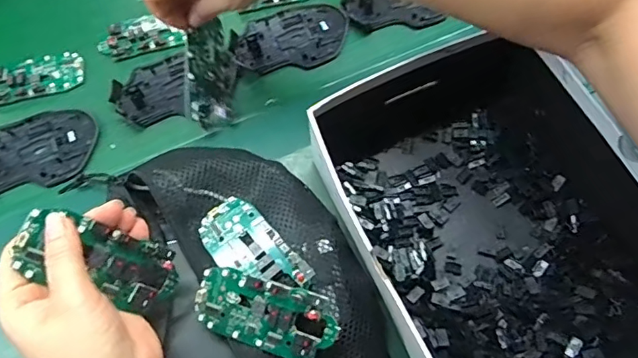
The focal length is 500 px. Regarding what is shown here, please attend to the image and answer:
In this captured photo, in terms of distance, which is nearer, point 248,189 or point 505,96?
point 248,189

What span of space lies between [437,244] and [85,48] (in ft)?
1.274

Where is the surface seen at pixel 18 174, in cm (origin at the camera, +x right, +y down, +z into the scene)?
(-26.8, -0.4, 44.8)

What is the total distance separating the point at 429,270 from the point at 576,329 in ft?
0.367

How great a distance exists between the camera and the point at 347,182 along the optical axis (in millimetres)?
420

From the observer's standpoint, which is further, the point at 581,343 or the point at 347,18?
the point at 347,18

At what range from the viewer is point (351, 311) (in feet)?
1.183

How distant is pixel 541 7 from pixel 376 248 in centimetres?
20.6

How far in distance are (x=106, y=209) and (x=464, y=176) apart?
282 mm

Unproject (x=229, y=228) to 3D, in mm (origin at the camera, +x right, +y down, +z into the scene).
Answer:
(-66, 37, 369)

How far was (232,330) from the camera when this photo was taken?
13.45 inches

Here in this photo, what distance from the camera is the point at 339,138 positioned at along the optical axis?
472 mm

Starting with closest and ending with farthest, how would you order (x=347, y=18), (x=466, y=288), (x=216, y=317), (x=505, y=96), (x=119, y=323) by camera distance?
1. (x=119, y=323)
2. (x=216, y=317)
3. (x=466, y=288)
4. (x=505, y=96)
5. (x=347, y=18)

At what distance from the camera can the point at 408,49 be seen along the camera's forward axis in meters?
0.473

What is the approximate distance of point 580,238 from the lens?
39.2 cm

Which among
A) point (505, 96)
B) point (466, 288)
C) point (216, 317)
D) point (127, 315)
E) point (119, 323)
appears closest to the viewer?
point (119, 323)

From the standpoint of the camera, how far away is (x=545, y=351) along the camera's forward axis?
1.165 feet

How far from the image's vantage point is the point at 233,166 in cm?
39.6

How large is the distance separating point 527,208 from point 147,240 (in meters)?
0.297

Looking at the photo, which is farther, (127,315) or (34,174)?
(34,174)

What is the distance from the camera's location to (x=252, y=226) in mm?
368

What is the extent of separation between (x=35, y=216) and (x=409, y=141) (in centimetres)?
29.1

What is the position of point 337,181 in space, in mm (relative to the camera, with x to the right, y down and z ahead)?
(12, 2, 339)
